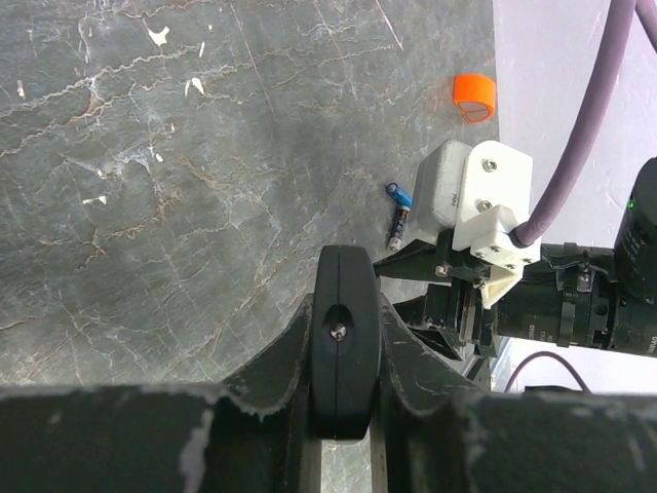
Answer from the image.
Q: Checking: how far is point (x=461, y=301) from my camera right now, in cm?
A: 22.4 centimetres
Q: Between point (x=109, y=262) and point (x=538, y=112), which is at greater depth?
A: Point (x=538, y=112)
Q: Assess if point (x=456, y=42) is at a larger distance from the camera than point (x=261, y=36). Write 1 for yes and 0 for no.
A: 1
